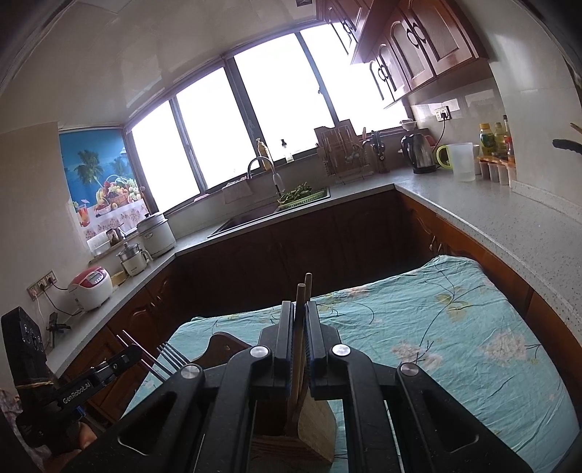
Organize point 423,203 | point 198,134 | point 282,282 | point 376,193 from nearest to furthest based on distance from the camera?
point 423,203 → point 376,193 → point 282,282 → point 198,134

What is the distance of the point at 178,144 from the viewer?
5.813 ft

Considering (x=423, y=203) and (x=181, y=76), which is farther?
(x=181, y=76)

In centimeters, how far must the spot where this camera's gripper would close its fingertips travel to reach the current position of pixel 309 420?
10.6

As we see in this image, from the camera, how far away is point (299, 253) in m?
1.266

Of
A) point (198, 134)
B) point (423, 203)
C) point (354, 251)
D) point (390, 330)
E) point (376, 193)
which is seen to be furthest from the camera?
point (198, 134)

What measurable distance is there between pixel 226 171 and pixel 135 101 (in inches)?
51.21

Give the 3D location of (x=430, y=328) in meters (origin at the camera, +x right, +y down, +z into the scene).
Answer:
(0.220, 0.128, 0.301)

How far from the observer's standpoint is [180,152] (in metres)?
1.807

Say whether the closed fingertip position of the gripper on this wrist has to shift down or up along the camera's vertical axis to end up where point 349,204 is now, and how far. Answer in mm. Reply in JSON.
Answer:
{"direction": "up", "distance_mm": 268}

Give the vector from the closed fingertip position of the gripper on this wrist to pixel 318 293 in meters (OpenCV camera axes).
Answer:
(0.141, 0.240, 1.244)

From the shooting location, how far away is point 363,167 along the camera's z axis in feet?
4.525

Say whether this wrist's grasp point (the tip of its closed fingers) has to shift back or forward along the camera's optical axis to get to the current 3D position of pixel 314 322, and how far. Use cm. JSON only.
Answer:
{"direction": "back", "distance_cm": 3.2}

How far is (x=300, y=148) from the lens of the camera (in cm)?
169.4

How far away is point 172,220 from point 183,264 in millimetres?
779

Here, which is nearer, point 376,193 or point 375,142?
point 376,193

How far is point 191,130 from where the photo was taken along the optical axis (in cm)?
172.4

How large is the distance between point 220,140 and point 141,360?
78.02 inches

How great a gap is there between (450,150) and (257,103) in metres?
1.541

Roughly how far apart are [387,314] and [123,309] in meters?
1.183

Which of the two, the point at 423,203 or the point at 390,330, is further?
the point at 423,203

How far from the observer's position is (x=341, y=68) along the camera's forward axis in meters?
1.375

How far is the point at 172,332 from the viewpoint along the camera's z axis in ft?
3.771

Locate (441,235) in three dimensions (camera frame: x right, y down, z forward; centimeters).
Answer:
(49.3, -4.8, 64.5)

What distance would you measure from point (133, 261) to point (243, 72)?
174.8 centimetres

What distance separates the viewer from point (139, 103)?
1488mm

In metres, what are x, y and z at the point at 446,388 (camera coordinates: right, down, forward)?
(0.196, 0.181, 0.200)
